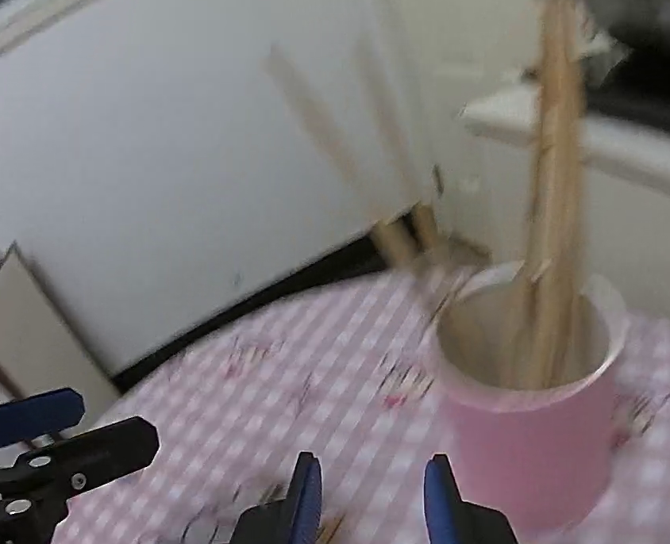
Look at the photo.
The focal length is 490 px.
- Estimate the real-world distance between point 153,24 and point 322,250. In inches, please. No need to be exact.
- 39 inches
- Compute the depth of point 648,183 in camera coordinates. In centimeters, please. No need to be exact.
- 36 centimeters
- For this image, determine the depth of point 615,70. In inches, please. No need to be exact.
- 18 inches
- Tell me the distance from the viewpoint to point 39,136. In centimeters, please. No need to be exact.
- 127 centimeters
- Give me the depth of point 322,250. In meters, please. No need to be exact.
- 1.80 meters
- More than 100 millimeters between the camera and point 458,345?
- yes
